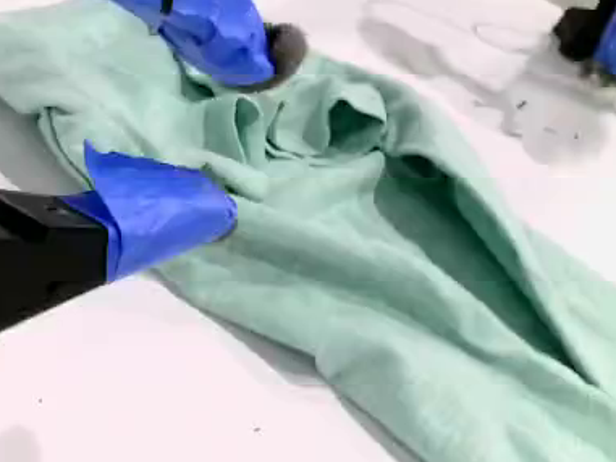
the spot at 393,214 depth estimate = 0.243 m
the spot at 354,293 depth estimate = 0.194 m
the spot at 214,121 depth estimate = 0.236 m
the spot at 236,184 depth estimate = 0.221 m
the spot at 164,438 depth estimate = 0.158 m
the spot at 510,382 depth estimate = 0.190 m
